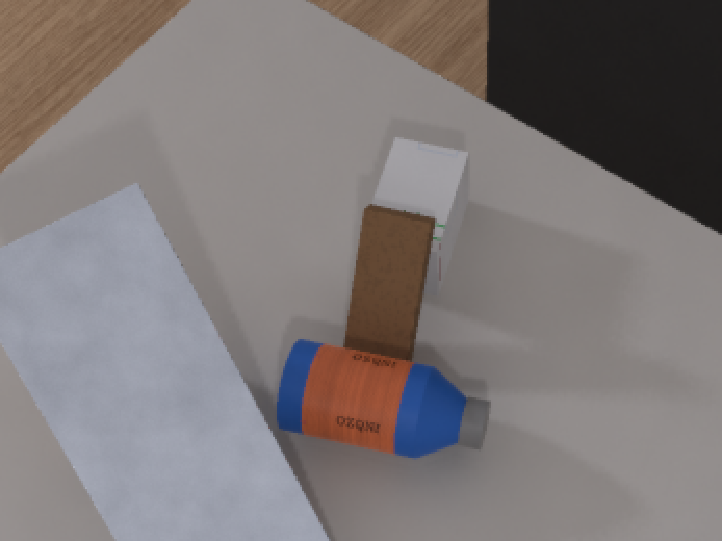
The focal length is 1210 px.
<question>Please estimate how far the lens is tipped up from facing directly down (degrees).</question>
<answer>Approx. 33 degrees</answer>
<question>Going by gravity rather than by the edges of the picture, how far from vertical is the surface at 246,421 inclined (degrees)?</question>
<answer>Approx. 54 degrees</answer>
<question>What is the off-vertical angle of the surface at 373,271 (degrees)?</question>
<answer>Approx. 43 degrees</answer>
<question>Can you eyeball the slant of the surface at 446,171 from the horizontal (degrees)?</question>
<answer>Approx. 0 degrees</answer>
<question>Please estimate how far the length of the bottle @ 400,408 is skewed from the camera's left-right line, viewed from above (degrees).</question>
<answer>Approx. 16 degrees</answer>
